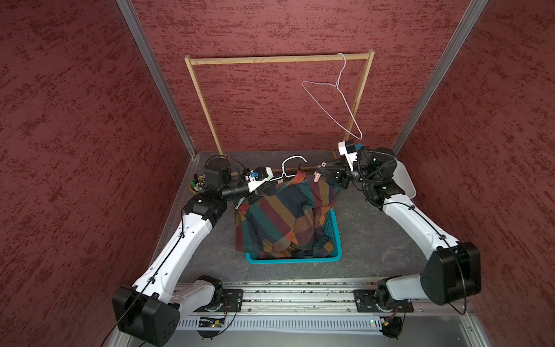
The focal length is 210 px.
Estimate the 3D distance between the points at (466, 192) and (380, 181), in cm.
41.3
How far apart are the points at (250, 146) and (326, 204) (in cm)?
67.4
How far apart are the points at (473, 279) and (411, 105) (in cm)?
84.6
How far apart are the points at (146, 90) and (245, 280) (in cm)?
85.4
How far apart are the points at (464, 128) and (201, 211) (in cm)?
95.4
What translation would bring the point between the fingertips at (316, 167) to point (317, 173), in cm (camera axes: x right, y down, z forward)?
0.2, 2.0, 0.7
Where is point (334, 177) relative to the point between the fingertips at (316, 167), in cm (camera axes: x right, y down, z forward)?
5.3, 3.2, -1.1
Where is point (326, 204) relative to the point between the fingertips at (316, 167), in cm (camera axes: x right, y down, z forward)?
4.2, 12.7, 4.6
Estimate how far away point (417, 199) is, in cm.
105.6
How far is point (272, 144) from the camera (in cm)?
123.1
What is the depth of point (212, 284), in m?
0.651
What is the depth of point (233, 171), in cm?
55.8
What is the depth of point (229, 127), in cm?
113.4
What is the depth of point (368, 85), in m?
0.943
